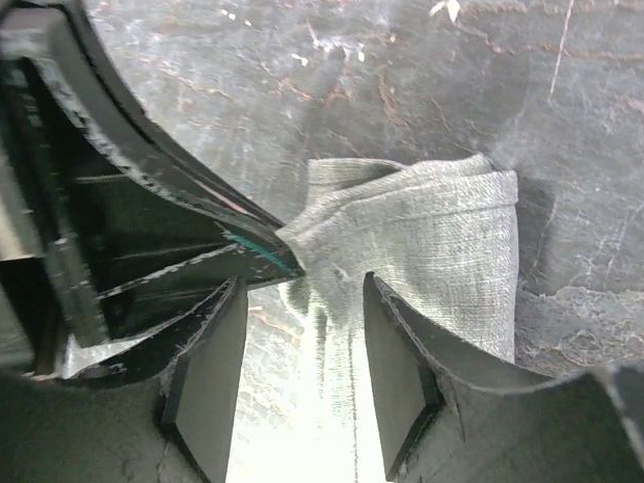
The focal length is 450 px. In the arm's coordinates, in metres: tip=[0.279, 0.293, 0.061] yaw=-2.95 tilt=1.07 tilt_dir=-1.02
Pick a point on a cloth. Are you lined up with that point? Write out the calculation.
Cloth: pixel (413, 223)
Going straight down, the gripper lands at: (337, 284)
Gap right in the image ≈ 0.031 m
Gap up in the image ≈ 0.020 m
Image right, in the arm's axes = (cos(yaw), sin(yaw)) = (cos(-2.95), sin(-2.95)) = (-0.982, -0.190)
Image up, in the arm's axes = (-sin(yaw), cos(yaw)) = (0.190, -0.982)
Move = gap right * image right + gap up * image up = 0.031 * (-0.982, -0.190) + 0.020 * (0.190, -0.982) = (-0.027, -0.026) m
Goal = tip + move = (0.279, 0.293) + (-0.027, -0.026) = (0.252, 0.267) m
Distance to move = sqrt((-0.027)^2 + (-0.026)^2) = 0.037 m
Lined up (within 0.02 m)? 0.037 >= 0.02, so no
